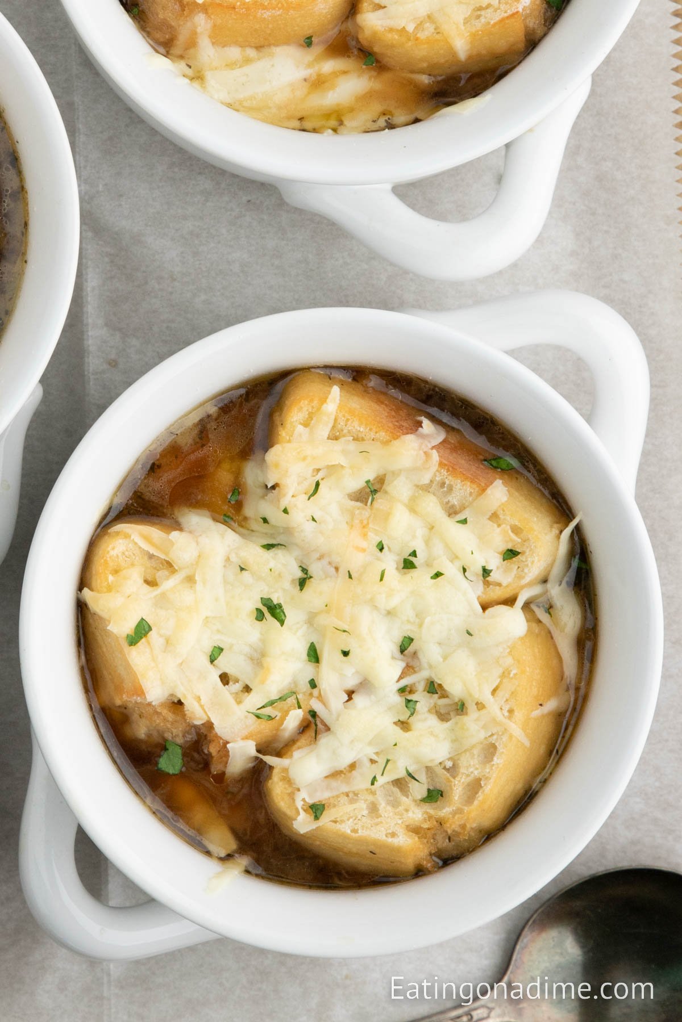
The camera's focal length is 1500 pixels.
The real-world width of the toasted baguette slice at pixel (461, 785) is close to 0.056 metres.
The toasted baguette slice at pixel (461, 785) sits 0.291 metres from the camera.
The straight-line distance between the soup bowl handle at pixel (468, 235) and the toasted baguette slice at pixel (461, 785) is 0.110 metres.
